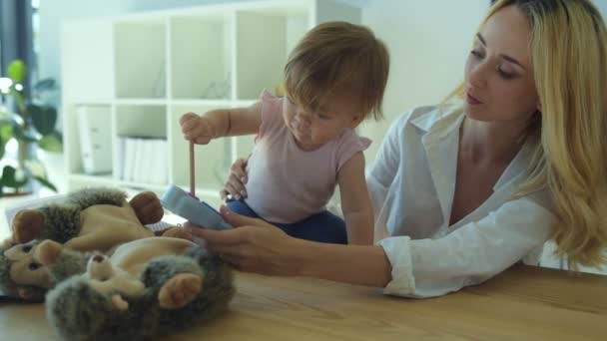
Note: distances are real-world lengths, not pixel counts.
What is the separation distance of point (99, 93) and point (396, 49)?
167 centimetres

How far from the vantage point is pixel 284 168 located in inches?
44.0

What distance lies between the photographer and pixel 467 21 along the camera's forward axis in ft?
8.19

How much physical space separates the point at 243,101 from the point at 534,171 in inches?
68.6

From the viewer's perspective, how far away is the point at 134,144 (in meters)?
3.09

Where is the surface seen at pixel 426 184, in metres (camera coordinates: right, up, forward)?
(0.28, -0.03, 1.31)

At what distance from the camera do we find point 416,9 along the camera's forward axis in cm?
261

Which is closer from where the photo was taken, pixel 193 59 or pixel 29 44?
pixel 193 59

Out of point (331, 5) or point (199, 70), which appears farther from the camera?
point (199, 70)

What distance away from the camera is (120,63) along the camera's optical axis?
3172 millimetres

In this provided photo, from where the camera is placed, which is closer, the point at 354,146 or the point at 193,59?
the point at 354,146

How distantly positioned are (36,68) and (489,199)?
3.56 meters

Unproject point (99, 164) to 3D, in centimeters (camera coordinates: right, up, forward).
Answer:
(-119, 4, 341)

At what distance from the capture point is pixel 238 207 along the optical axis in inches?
46.7

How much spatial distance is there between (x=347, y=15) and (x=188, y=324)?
84.4 inches

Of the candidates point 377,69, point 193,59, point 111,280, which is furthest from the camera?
point 193,59

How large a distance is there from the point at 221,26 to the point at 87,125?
96 cm

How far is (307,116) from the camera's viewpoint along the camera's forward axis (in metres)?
1.02

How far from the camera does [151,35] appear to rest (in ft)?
10.7

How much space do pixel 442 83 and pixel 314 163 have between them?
1651 millimetres

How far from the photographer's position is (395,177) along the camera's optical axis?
139 cm

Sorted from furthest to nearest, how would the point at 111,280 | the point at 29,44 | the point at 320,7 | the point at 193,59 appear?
the point at 29,44 → the point at 193,59 → the point at 320,7 → the point at 111,280

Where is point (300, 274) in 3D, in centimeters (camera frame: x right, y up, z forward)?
(-1, -15, 85)
